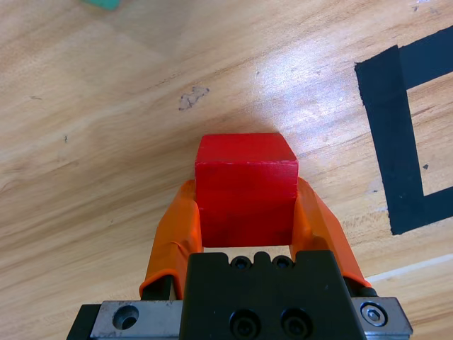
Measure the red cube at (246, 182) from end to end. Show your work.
Real size ≈ 5.1 cm
Edge pixels: (245, 134), (248, 246)
Size in the image = sqrt((248 - 245)^2 + (246 - 134)^2) = 112 px
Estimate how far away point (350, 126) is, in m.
0.14
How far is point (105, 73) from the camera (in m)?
0.13
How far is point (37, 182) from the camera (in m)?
0.16
